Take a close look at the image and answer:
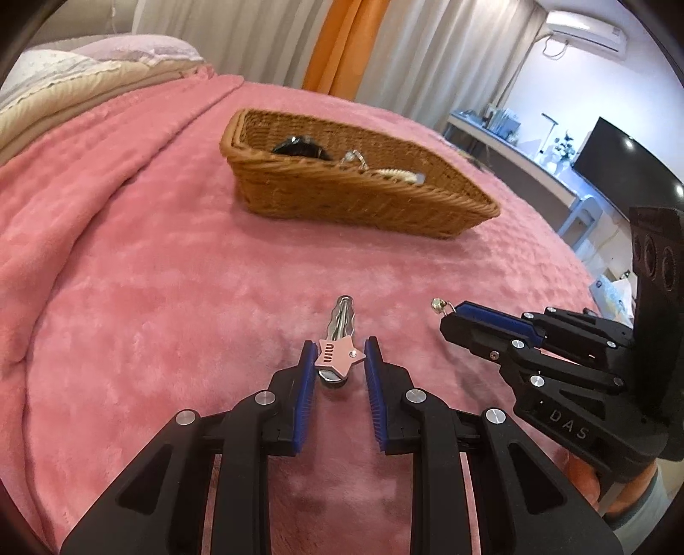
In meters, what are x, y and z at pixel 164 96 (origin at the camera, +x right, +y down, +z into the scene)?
(-0.434, -0.457, 0.409)

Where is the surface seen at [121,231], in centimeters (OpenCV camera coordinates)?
(-16.1, -3.8, 14.0)

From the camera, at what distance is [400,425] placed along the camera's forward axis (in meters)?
0.068

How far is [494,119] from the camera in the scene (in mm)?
1721

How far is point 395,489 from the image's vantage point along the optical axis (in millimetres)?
91

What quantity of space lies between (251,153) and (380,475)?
0.194 m

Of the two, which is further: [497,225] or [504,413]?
[497,225]

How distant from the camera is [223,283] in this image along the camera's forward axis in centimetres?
14.5

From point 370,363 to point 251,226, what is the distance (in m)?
0.142

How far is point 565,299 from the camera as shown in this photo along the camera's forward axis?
0.986ft

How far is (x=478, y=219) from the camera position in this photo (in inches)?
9.78

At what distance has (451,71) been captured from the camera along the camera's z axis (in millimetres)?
1519

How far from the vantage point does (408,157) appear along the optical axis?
0.353 metres

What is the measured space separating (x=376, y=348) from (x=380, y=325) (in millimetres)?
53

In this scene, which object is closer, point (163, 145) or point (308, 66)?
point (163, 145)

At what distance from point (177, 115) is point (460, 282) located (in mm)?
489
